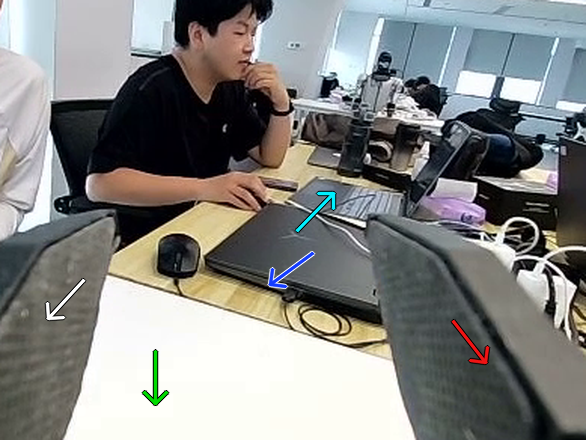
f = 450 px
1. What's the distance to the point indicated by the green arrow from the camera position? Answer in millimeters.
The point indicated by the green arrow lies at roughly 397 millimeters from the camera.
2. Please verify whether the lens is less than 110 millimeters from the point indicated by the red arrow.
Yes.
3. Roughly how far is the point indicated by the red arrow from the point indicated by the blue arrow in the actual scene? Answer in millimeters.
The direct distance between the point indicated by the red arrow and the point indicated by the blue arrow works out to 586 millimeters.
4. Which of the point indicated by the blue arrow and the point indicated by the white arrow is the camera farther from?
Of the pair the point indicated by the blue arrow and the point indicated by the white arrow, the one farther out is the point indicated by the blue arrow.
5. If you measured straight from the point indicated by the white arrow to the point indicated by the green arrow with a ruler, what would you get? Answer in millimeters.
In the real scene, the point indicated by the white arrow and the point indicated by the green arrow are separated by 371 millimeters, point to point.
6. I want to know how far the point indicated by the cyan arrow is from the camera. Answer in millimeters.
The distance between the lens and the point indicated by the cyan arrow is 1187 millimeters.
